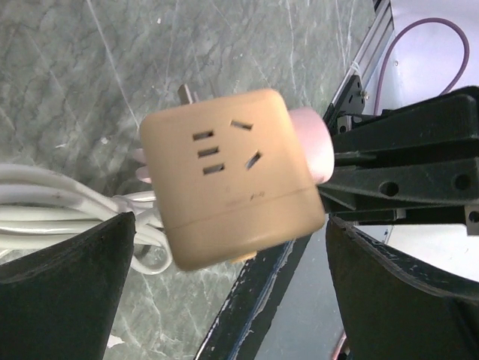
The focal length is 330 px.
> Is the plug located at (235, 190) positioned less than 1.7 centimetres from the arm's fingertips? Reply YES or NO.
NO
